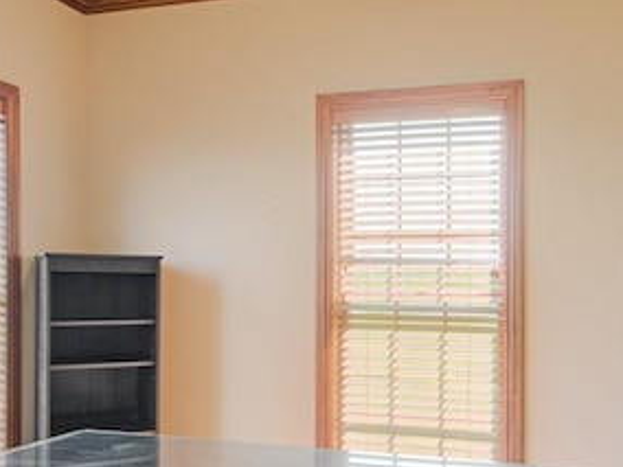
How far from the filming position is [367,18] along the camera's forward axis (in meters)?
3.86

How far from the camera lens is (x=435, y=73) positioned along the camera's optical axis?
12.1 ft

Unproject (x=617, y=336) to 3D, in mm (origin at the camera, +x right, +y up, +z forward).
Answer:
(1422, -476, 3211)

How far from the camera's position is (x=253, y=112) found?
13.4 feet

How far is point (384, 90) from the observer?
12.4 ft

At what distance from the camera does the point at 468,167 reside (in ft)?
11.8

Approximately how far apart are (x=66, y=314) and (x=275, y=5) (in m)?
1.97

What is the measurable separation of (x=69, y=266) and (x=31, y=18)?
1.34 meters

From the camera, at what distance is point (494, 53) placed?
3.57 meters

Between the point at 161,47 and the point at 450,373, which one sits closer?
the point at 450,373

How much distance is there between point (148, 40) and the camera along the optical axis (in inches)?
173

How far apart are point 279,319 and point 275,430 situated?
599 mm

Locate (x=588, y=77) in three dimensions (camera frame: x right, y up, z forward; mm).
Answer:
(1305, 725, 3377)

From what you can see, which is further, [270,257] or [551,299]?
[270,257]

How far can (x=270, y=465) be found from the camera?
7.03 feet

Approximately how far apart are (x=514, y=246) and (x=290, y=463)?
1.75 metres

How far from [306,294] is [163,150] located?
119 centimetres

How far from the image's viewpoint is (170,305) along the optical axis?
4.18 meters

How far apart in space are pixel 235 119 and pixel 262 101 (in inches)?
7.0

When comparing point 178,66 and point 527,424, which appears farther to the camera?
point 178,66

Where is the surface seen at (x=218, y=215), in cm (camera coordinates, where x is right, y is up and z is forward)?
(-49, 8, 410)
